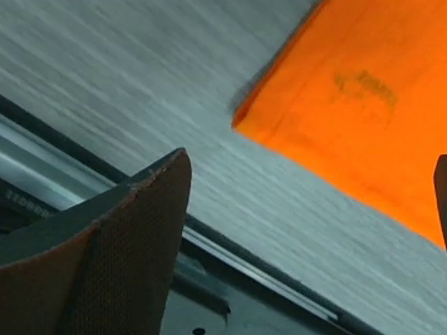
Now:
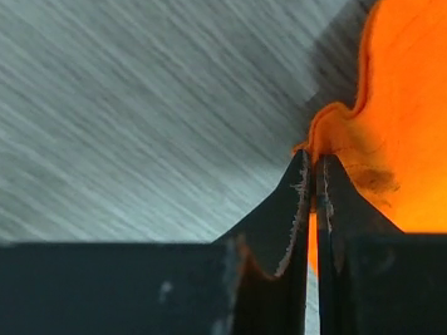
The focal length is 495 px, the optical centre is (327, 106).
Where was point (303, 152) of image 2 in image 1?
moved
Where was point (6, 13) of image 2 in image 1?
out of view
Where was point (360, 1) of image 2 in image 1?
out of view
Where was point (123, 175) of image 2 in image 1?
[193, 88]
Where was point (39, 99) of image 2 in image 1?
[129, 31]
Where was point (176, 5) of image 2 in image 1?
out of view
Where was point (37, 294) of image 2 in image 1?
on the gripper
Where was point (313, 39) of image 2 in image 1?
out of view
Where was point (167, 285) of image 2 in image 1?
on the gripper
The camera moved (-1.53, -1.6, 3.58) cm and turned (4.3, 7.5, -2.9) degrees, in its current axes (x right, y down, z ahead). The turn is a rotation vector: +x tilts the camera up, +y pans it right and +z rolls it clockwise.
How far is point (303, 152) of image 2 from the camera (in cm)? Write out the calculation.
Same point in image 1: it moved, so can't triangulate
Depth by eye ~ 14.4 cm
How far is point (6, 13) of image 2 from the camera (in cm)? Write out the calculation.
Same point in image 1: out of view, so can't triangulate
Depth by eye ~ 11.5 cm
